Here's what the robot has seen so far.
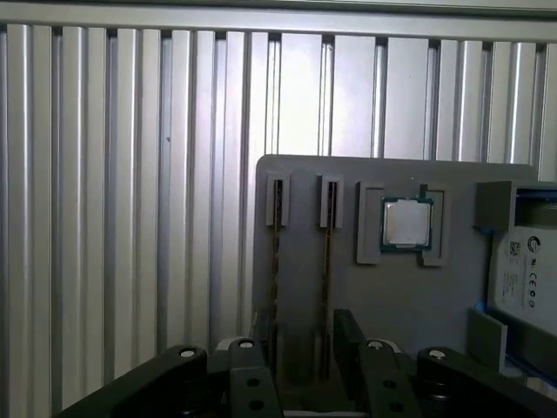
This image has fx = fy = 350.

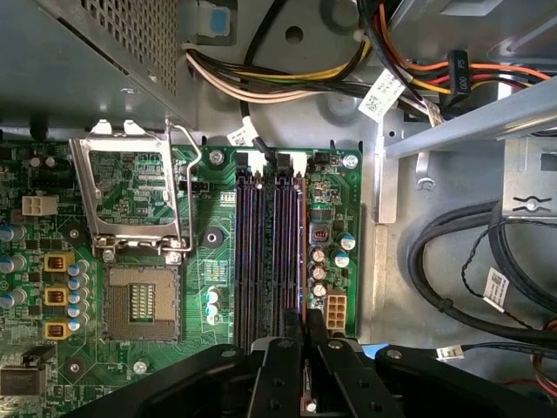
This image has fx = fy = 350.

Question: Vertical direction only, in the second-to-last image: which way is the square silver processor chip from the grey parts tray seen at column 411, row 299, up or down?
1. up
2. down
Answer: 1

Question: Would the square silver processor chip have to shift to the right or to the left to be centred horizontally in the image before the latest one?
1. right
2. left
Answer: 2

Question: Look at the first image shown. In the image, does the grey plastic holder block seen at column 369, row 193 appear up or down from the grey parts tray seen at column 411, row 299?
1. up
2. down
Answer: 1

